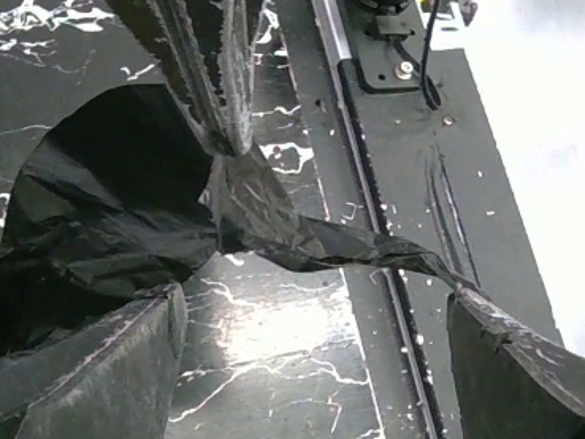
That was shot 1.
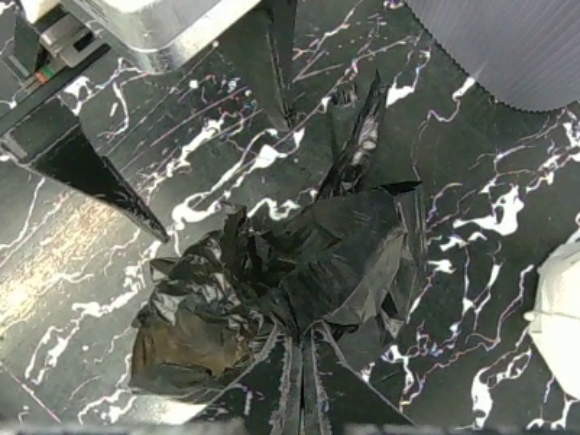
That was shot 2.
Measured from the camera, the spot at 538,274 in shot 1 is 47.4 cm away.
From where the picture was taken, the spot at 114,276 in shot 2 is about 43.5 cm away.
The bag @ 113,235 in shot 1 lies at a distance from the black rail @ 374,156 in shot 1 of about 20.4 cm.
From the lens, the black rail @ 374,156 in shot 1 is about 47.0 cm away.
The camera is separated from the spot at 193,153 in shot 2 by 44.5 cm.
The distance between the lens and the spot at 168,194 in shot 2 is 44.2 cm.
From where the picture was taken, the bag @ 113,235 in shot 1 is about 37.2 cm away.
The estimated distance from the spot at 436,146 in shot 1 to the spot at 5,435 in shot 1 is 44.8 cm.
